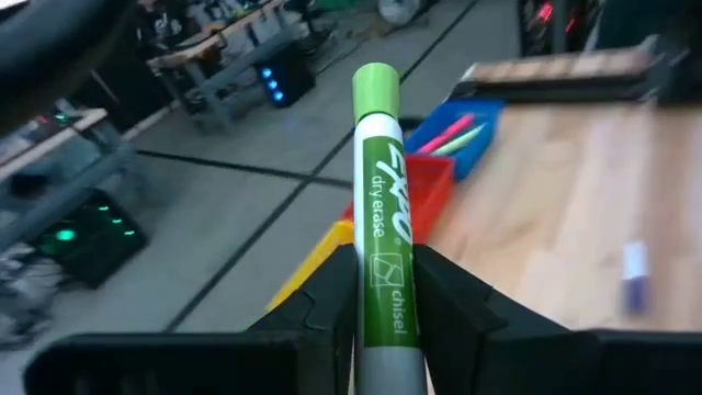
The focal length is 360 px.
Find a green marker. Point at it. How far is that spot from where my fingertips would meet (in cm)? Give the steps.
Where the fingertips would meet: at (386, 263), depth ≈ 11.0 cm
Green marker: at (380, 219), depth ≈ 9.9 cm
Forward = object depth − fingertip depth = 9.9 − 11.0 = -1.1 cm
Right of the fingertips ≈ -0.3 cm
Down from the fingertips ≈ -1.4 cm
Straight-line distance = √(forward² + right² + down²) = √((-1.1)² + (-0.3)² + (-1.4)²) = 1.8 cm
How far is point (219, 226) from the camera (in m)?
2.353
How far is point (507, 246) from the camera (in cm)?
44.2
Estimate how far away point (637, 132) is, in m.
0.506
